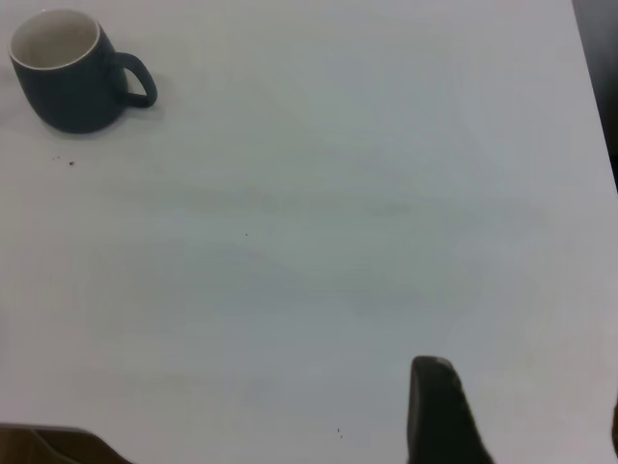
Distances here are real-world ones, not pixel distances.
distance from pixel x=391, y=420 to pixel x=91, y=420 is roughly 23.3 cm
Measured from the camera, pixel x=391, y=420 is 45.8 cm away.
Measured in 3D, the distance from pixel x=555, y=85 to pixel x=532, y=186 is 13.1 cm.
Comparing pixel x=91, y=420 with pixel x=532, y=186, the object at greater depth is pixel x=532, y=186.
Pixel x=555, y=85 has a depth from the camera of 61.3 cm.
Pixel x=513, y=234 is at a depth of 53.2 cm.
